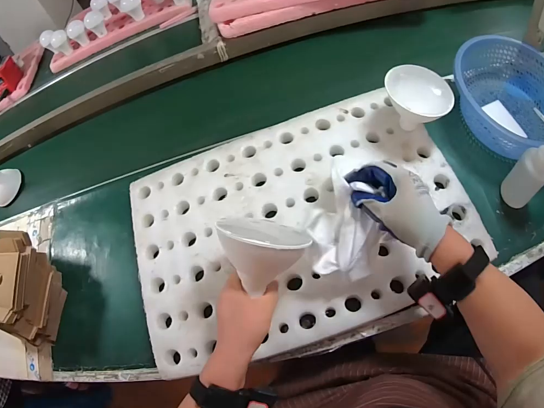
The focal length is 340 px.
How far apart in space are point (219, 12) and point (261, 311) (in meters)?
0.62

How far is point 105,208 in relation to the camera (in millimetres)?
637

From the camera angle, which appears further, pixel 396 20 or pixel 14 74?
pixel 14 74

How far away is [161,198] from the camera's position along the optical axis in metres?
0.58

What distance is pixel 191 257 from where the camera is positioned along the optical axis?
0.52 metres

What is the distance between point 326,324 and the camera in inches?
17.62

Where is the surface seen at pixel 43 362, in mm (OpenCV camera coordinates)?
(-454, 337, 514)

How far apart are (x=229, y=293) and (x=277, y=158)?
10.40 inches

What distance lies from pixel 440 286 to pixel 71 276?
0.64 metres

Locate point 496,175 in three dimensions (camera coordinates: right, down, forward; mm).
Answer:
(412, -43, 515)

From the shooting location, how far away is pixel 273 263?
0.38m

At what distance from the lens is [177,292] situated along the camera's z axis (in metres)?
0.50

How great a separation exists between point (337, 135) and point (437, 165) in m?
0.18

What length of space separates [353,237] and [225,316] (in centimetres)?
18.3

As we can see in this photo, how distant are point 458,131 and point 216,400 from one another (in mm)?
602

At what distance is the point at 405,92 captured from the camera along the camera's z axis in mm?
476

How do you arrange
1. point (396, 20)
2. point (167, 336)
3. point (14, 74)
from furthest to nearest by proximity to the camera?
point (14, 74) > point (396, 20) > point (167, 336)

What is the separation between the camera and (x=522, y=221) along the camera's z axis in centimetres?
47.2

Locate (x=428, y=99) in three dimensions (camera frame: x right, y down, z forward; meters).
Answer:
(0.249, -0.160, 0.473)

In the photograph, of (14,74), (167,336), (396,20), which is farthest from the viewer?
(14,74)

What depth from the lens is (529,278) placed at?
0.91 m
